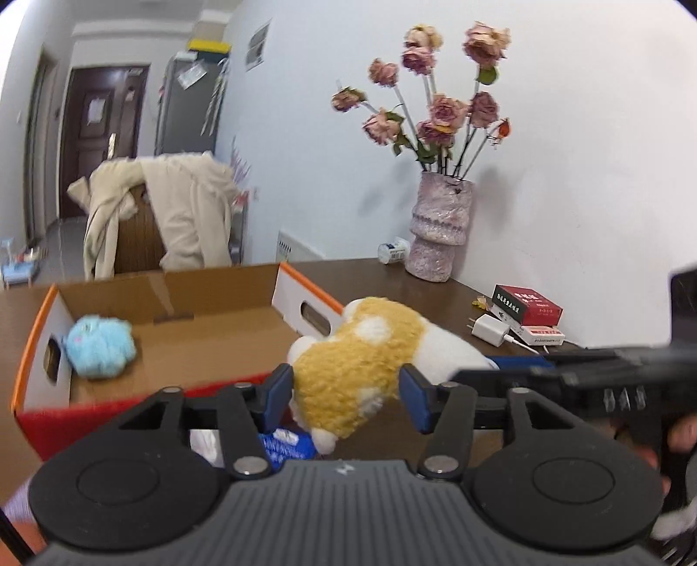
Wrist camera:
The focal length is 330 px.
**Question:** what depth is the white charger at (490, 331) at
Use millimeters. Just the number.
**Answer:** 467

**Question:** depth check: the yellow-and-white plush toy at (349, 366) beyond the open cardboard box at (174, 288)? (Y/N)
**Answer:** N

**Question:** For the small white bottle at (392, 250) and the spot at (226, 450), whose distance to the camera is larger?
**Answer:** small white bottle at (392, 250)

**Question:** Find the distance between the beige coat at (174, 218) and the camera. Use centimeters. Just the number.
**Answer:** 90

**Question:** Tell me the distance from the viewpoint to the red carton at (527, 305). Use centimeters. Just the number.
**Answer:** 49

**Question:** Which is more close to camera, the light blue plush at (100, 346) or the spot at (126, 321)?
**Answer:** light blue plush at (100, 346)

